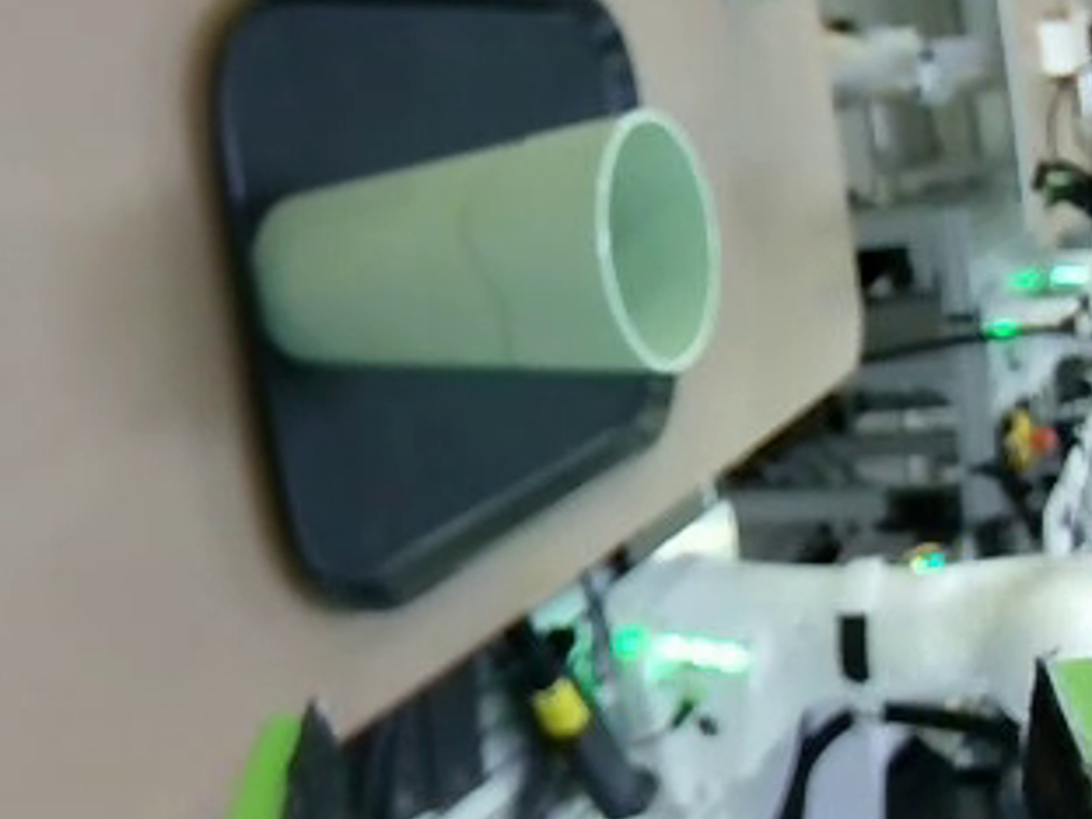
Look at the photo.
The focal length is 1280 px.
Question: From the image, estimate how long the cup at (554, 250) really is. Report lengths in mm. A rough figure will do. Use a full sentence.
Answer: In real life, the cup at (554, 250) is about 172 mm long.

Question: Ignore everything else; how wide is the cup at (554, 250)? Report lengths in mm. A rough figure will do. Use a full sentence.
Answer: The real-world width of the cup at (554, 250) is close to 72 mm.

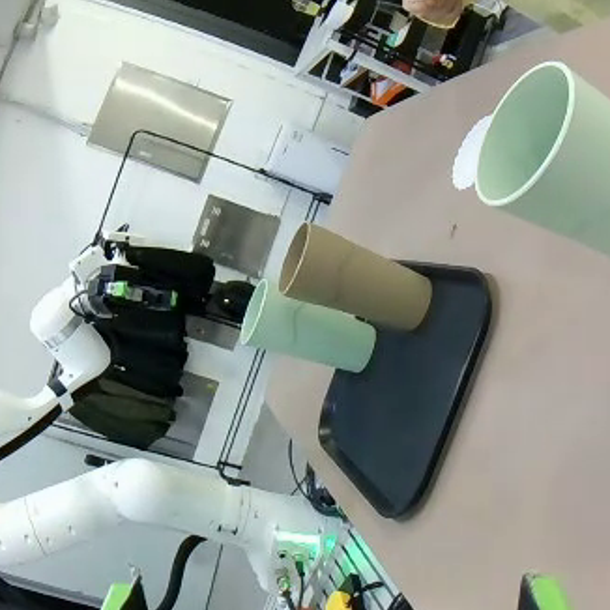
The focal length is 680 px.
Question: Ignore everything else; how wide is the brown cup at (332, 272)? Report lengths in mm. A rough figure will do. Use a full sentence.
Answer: The real-world width of the brown cup at (332, 272) is close to 71 mm.

